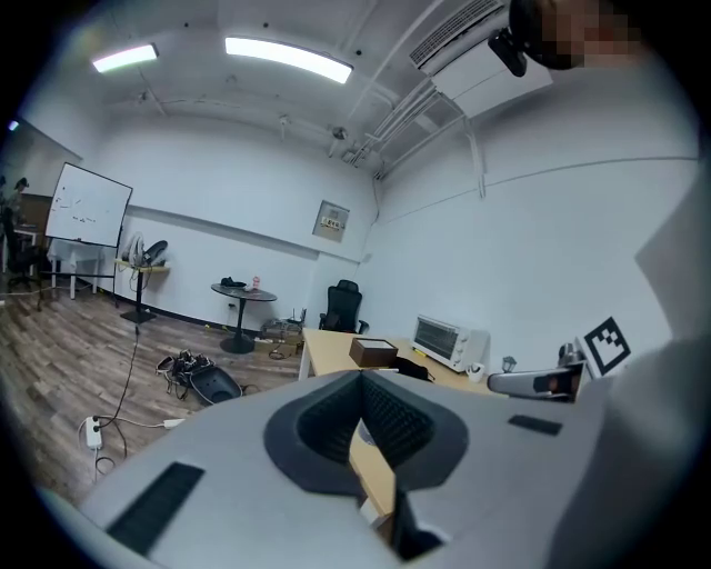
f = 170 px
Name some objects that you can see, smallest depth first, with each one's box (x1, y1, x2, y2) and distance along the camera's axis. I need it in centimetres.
white cup: [465, 363, 485, 382]; 70.5 cm
brown box: [349, 338, 398, 368]; 71.2 cm
black cloth: [390, 357, 429, 381]; 75.1 cm
white toaster oven: [411, 315, 489, 372]; 84.8 cm
round black table: [211, 283, 278, 353]; 178.8 cm
cardboard box: [254, 339, 298, 358]; 202.6 cm
black office chair: [319, 280, 369, 333]; 240.4 cm

